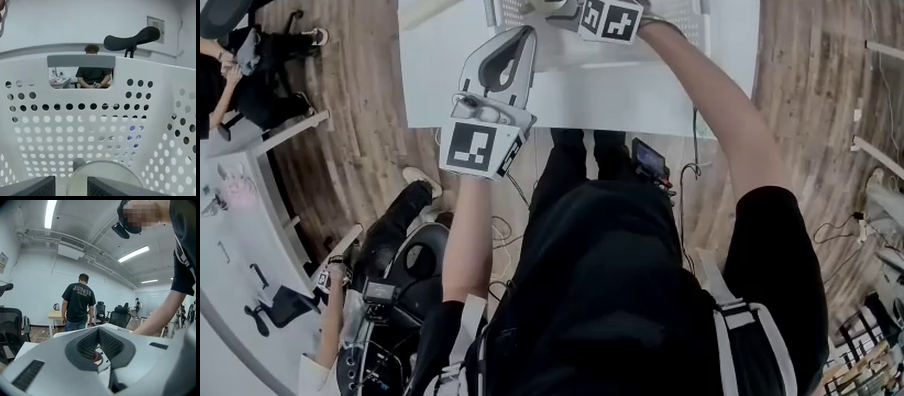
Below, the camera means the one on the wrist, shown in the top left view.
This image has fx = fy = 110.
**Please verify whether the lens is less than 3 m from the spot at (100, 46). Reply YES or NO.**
YES

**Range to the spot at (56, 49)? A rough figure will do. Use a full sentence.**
The camera is separated from the spot at (56, 49) by 2.3 m.

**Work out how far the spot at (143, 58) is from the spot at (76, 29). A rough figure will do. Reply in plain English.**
Straight-line distance, the spot at (143, 58) to the spot at (76, 29): 1.6 m.

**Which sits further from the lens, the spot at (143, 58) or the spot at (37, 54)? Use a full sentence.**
Of the spot at (37, 54) and the spot at (143, 58), the more remote from the camera is the spot at (143, 58).

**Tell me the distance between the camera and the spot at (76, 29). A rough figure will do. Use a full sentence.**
The z-distance from the camera to the spot at (76, 29) is 2.2 m.

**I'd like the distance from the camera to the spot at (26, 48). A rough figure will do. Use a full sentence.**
In this image, the depth of the spot at (26, 48) is roughly 2.2 m.

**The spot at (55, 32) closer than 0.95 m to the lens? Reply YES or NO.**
NO

